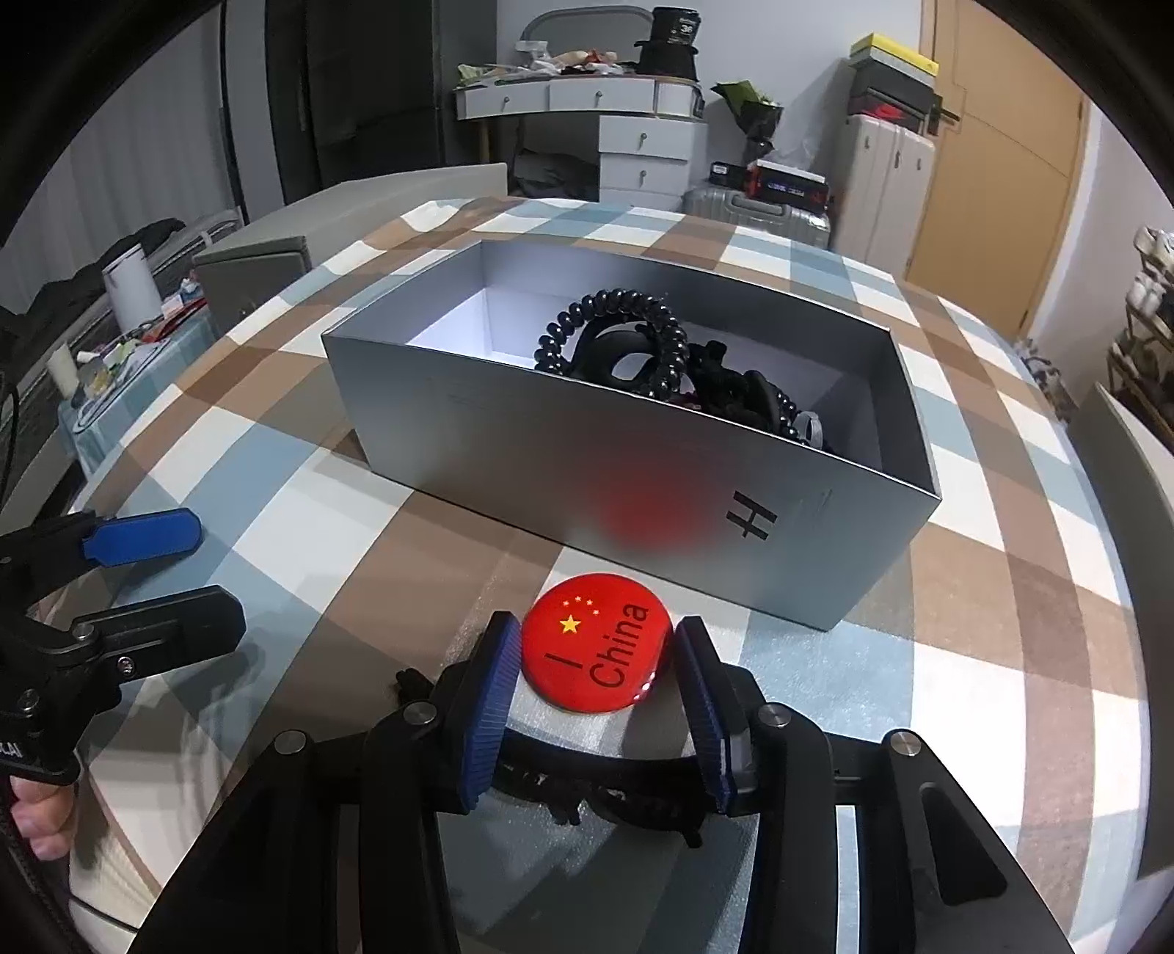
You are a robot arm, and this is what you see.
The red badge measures 3.9 cm across.
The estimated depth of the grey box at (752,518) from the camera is 10.6 cm.
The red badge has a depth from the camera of 11.8 cm.
